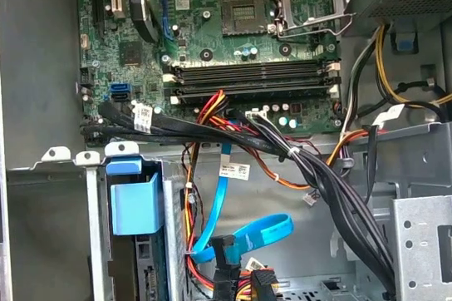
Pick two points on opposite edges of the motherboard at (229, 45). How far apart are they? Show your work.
Physical span ≈ 24.1 cm
Opposite edges: (81, 45), (336, 45)
Span in the image = 336 − 81 = 255 px
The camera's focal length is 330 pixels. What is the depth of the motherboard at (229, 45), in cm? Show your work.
Depth = focal length × physical span ÷ span in the image = 330 × 24.1 ÷ 255 = 31.2 cm
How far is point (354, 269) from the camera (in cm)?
32.1
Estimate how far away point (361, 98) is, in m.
0.318
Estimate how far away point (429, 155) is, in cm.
18.6
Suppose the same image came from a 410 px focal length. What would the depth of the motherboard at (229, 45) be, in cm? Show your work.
Depth = focal length × physical span ÷ span in the image = 410 × 24.1 ÷ 255 = 38.7 cm
